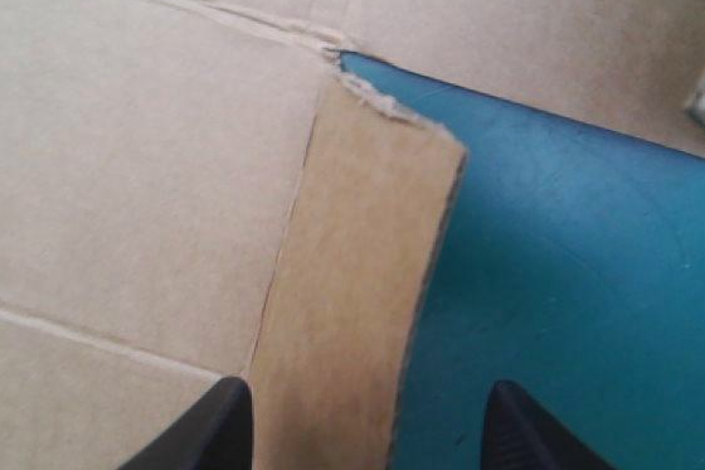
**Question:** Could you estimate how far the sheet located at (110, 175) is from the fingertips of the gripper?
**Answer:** 10.9 cm.

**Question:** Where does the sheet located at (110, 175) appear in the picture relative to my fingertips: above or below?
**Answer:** Above.

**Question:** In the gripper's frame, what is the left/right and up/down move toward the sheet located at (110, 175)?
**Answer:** Left: 7.4 cm and up: 3.2 cm.

